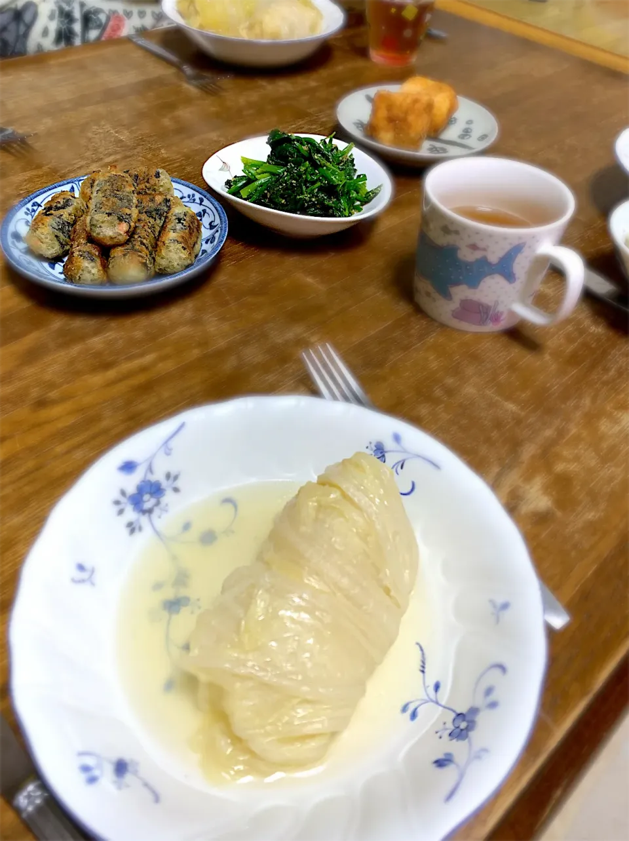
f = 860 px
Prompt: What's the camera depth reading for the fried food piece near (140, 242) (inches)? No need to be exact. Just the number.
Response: 18

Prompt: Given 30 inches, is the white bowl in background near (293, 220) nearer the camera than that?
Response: yes

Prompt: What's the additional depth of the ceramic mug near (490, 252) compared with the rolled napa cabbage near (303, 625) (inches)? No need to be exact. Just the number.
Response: 5

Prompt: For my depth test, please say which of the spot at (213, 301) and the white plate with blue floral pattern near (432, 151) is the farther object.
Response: white plate with blue floral pattern near (432, 151)

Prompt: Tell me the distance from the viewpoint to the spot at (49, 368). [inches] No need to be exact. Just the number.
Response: 17

